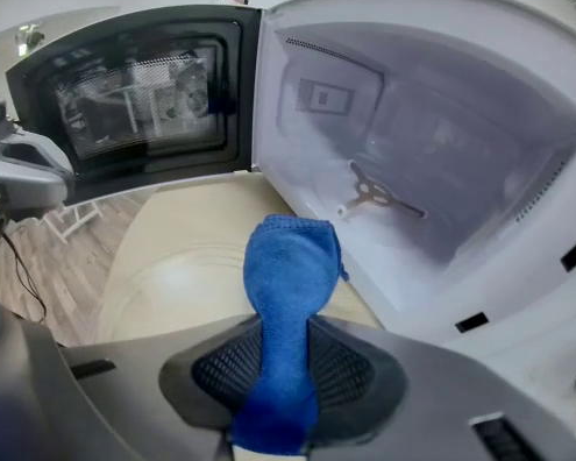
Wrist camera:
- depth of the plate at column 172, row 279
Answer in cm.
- approx. 16.4 cm
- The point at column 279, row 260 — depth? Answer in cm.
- approx. 11.1 cm
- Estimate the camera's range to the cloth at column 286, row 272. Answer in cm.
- approx. 10.7 cm
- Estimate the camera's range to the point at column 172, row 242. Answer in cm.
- approx. 19.3 cm
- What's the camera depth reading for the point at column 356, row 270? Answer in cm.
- approx. 16.8 cm
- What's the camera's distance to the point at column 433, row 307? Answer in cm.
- approx. 10.5 cm
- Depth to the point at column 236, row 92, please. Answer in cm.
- approx. 19.5 cm
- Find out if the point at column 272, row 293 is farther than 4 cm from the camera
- yes
